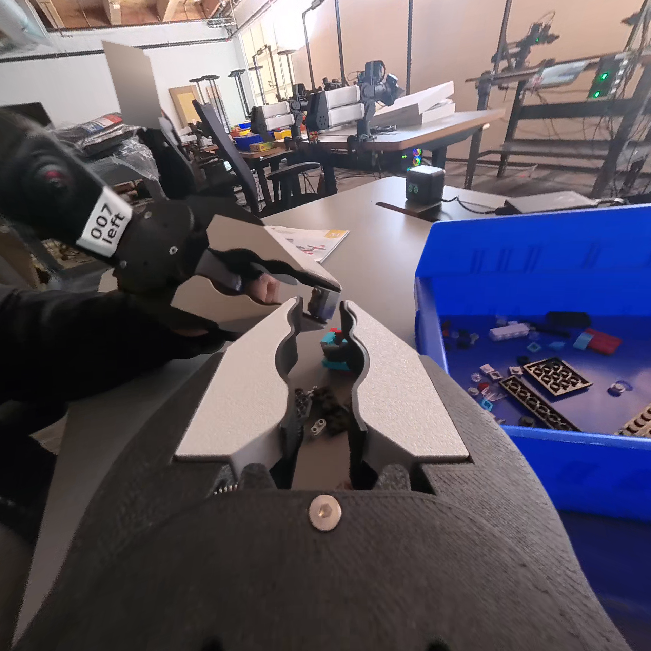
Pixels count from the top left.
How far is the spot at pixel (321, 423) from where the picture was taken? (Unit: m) About 0.22 m.
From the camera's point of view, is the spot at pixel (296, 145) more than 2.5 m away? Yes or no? No.
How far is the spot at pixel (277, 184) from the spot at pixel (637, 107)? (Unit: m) About 2.42 m.
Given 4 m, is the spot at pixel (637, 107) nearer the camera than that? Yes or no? Yes.
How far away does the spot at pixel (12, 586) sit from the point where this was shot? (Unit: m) About 0.19 m.
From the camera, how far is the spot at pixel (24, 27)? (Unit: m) About 3.80 m.
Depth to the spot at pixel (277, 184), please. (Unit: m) About 1.46 m.
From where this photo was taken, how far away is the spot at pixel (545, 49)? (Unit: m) About 2.56 m.
